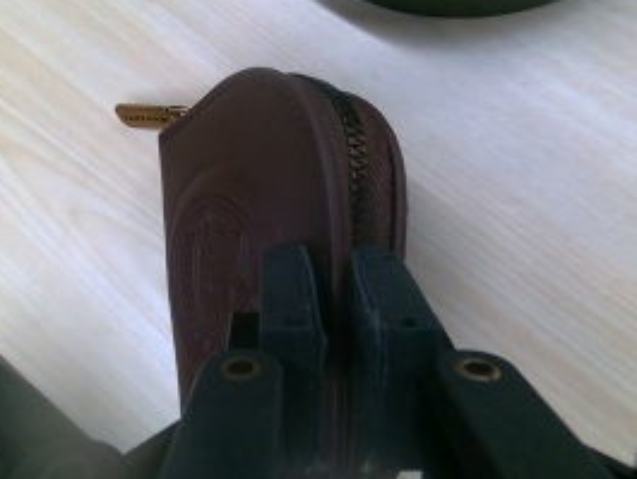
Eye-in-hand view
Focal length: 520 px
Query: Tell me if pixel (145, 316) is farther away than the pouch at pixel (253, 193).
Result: yes
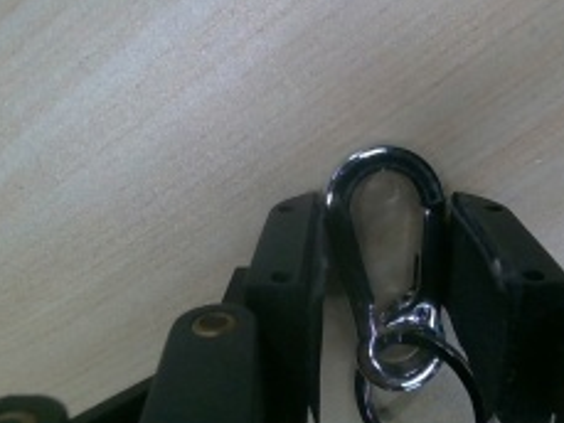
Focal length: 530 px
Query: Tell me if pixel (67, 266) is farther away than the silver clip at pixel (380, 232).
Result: yes
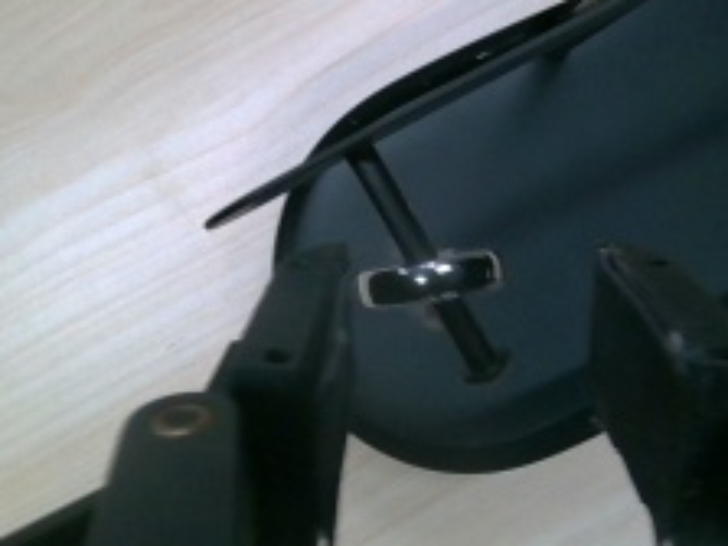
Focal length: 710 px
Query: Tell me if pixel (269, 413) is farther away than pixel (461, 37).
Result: no
